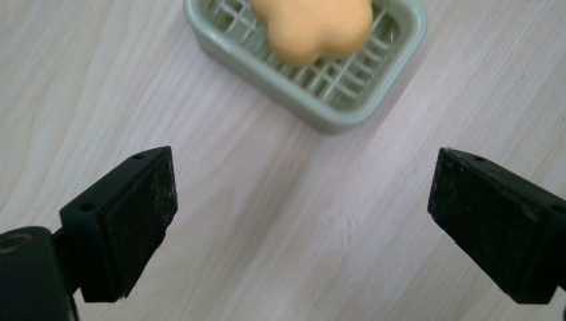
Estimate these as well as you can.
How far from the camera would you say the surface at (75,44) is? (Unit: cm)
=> About 18.4 cm
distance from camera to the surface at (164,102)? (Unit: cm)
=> About 18.5 cm
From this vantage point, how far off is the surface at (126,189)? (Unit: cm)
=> About 7.0 cm
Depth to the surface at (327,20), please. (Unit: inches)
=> About 5.4 in
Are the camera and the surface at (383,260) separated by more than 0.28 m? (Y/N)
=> N
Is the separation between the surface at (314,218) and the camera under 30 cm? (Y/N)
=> Y
